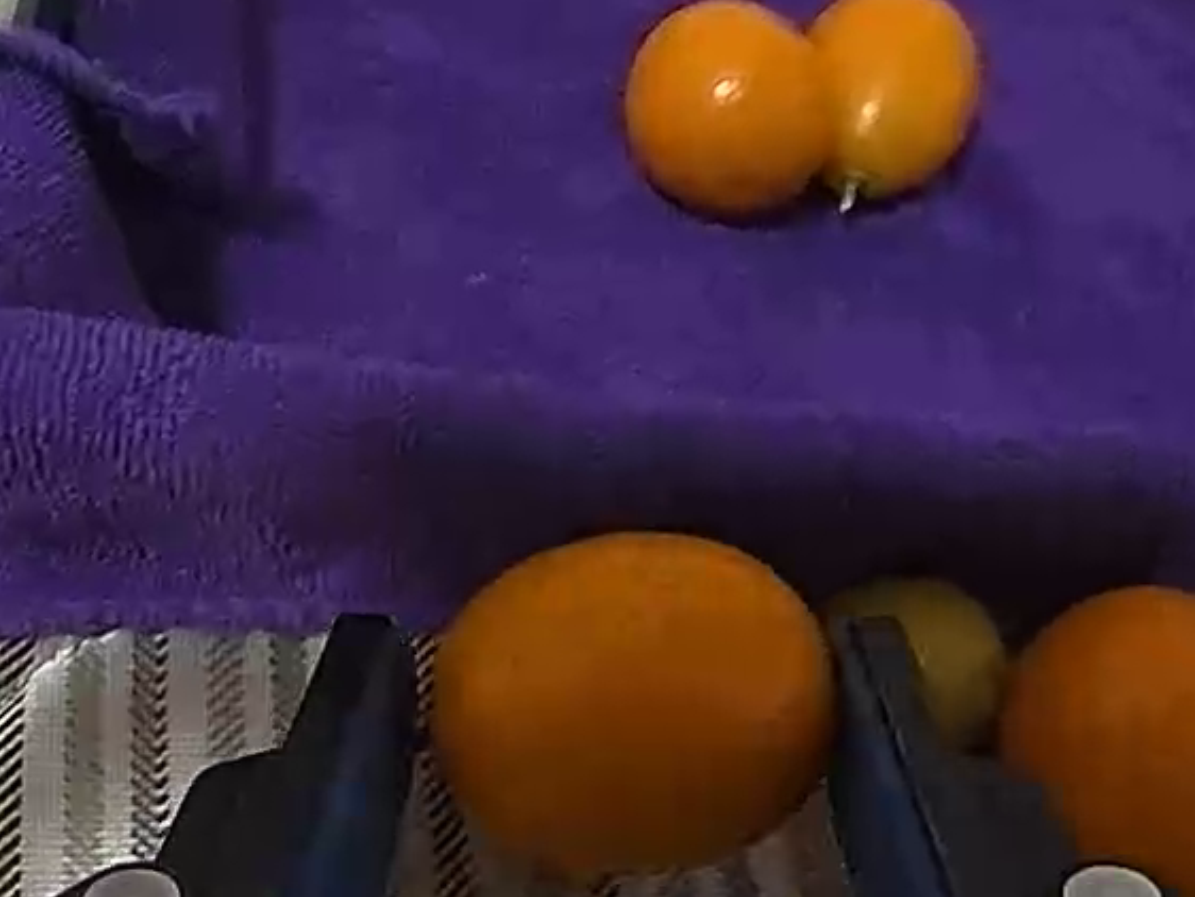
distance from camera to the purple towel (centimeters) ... 17
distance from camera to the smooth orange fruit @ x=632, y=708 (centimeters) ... 10
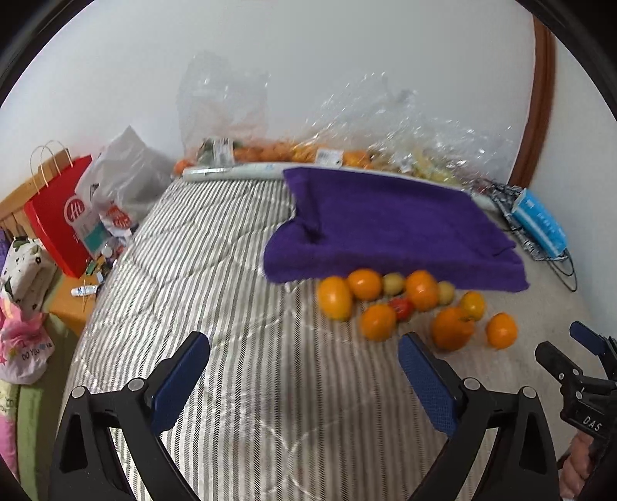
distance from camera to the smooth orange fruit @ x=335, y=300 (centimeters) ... 21
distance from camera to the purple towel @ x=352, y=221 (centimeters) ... 32
